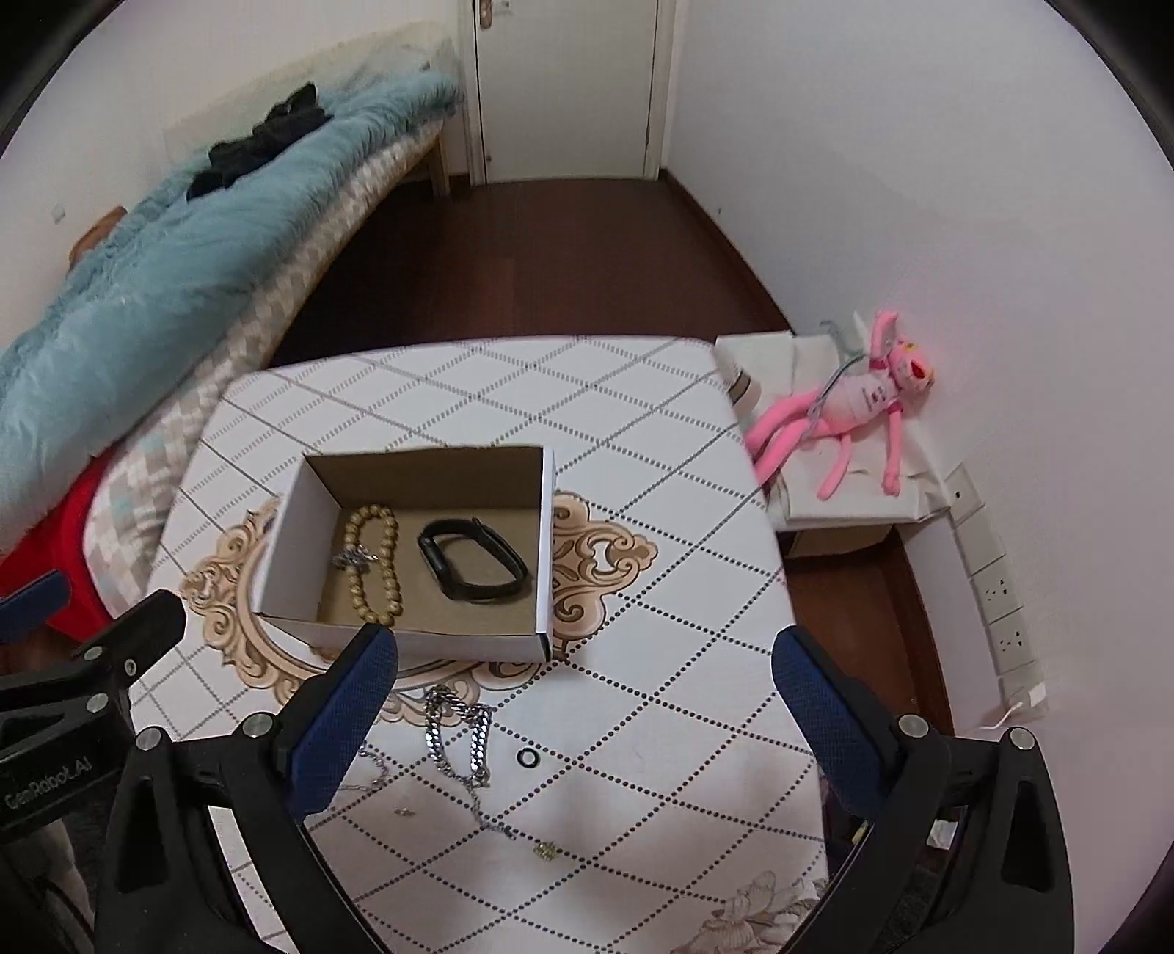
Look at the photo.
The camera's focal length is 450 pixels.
If the black watch and the pink plush toy exchange spots in this image, where does the black watch sit relative to the pink plush toy, left or right?
Answer: Right
Scanning the photo from top to bottom, do you reach the pink plush toy before the black watch?
Answer: Yes
Moving leftward in the image from the black watch, is the gripper heading away from or toward the pink plush toy?
Answer: Away from
To get the black watch sharp after focusing on the pink plush toy, would the focus have to move closer in?
Answer: Yes
